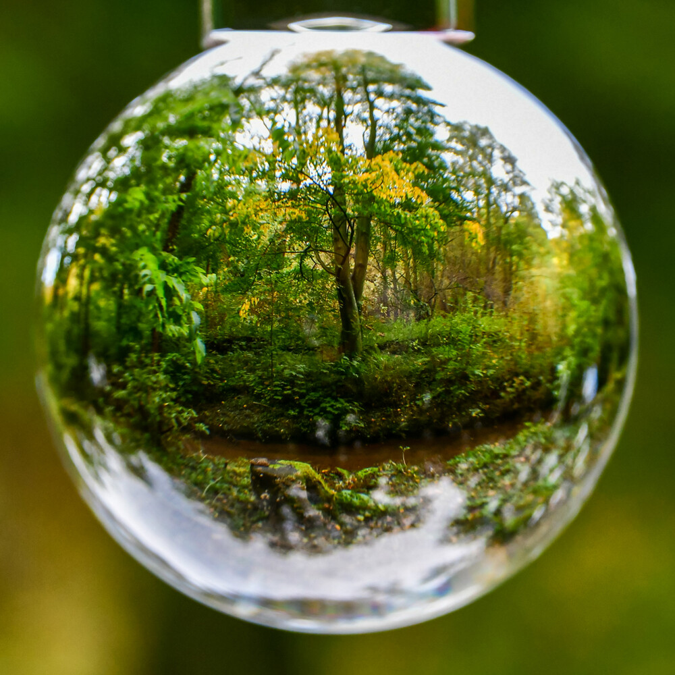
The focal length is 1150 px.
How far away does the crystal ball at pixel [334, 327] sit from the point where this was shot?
14.4 cm.
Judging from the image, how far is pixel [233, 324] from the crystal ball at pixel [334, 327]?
1.3 cm.
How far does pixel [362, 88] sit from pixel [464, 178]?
1.8 cm.
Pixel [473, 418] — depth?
15.1 cm.
